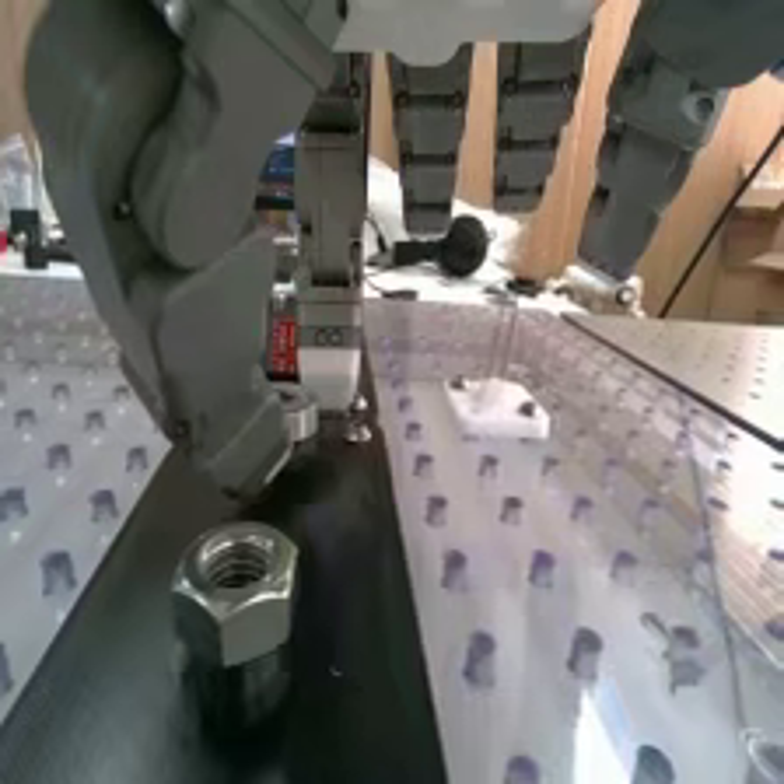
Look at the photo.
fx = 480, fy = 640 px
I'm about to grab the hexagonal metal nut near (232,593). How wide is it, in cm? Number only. 1.8
